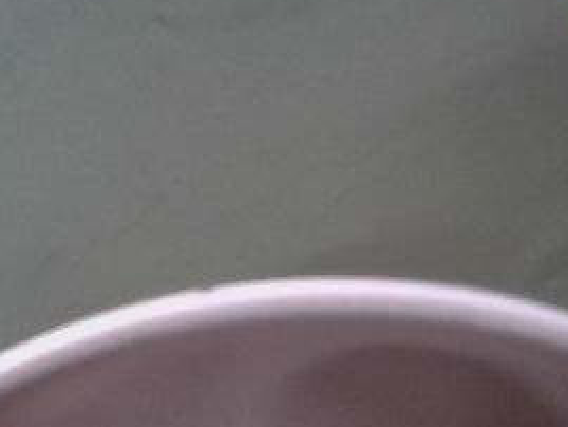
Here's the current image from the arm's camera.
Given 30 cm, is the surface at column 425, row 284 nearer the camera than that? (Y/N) Y.
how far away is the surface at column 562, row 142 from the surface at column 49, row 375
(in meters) ~0.080 m
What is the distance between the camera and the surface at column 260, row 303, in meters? The depth is 0.141 m.
